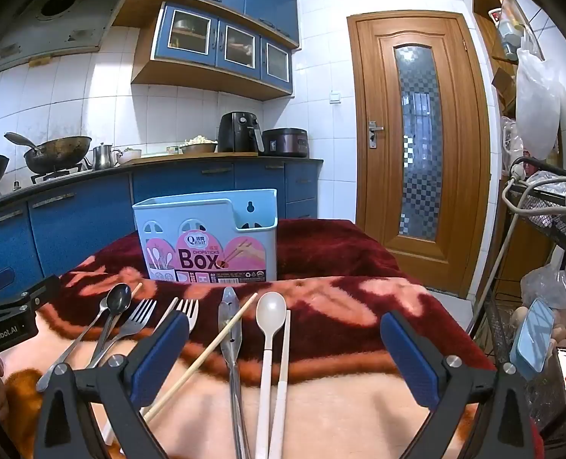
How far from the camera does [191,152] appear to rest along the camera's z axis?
41.67 inches

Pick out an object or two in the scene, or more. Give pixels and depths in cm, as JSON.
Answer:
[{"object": "dark-bowled metal spoon", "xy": [118, 297], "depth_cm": 19.5}, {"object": "cream plastic spoon", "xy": [271, 308], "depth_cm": 20.6}]

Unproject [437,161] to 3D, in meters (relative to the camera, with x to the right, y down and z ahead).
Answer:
(0.913, -0.418, 1.117)

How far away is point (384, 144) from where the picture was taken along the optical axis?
1.29 meters

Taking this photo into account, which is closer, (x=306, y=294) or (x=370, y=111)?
(x=306, y=294)

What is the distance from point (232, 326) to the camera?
180mm

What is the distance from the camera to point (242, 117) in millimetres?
1206

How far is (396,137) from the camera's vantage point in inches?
48.48

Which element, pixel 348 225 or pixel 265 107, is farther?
pixel 265 107

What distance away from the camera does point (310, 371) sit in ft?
0.46

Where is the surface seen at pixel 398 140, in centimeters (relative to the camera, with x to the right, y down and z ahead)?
(70.0, -55.6, 123.0)

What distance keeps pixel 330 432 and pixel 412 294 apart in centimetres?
18.5

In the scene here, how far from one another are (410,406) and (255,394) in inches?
4.00

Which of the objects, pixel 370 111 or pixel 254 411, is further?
pixel 370 111

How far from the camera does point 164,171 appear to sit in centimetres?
73.5

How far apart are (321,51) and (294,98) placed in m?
0.44

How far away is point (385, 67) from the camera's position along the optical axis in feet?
3.69

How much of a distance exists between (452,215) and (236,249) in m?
1.36
